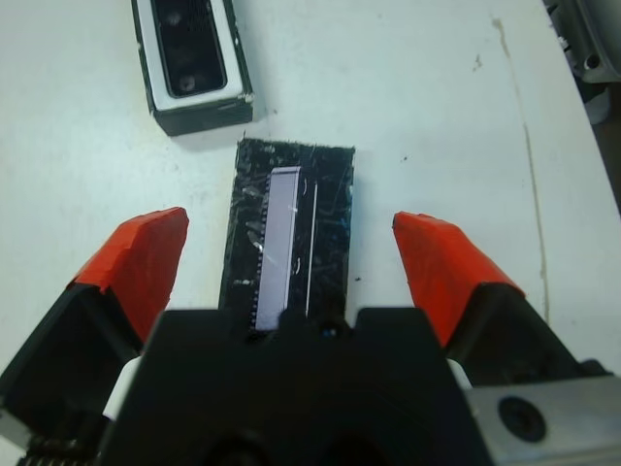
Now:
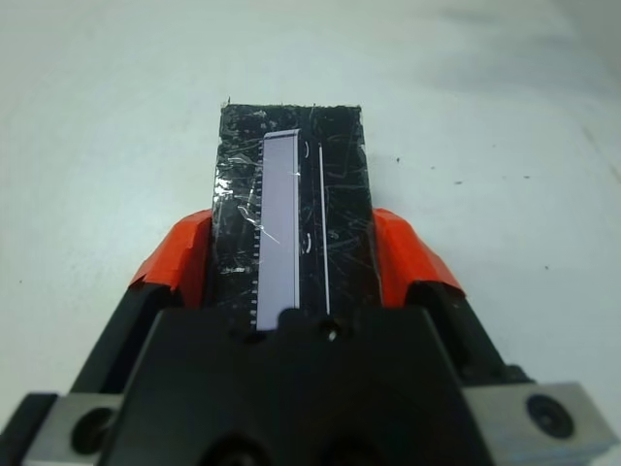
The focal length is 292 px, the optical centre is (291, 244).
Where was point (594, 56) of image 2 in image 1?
out of view
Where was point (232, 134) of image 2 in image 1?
moved
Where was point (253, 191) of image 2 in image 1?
moved
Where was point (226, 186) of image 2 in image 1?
moved
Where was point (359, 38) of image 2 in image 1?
out of view
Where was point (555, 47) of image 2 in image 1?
out of view
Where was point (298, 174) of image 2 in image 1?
moved
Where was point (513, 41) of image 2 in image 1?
out of view
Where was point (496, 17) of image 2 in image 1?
out of view
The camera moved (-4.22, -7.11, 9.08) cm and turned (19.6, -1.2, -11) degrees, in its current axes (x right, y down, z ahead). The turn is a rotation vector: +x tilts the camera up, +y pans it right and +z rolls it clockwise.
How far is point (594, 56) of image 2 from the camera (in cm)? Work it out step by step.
Same point in image 1: out of view, so can't triangulate
Depth by eye ≈ 21.5 cm
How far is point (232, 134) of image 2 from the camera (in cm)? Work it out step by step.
Same point in image 1: it moved, so can't triangulate
Depth by eye ≈ 12.3 cm
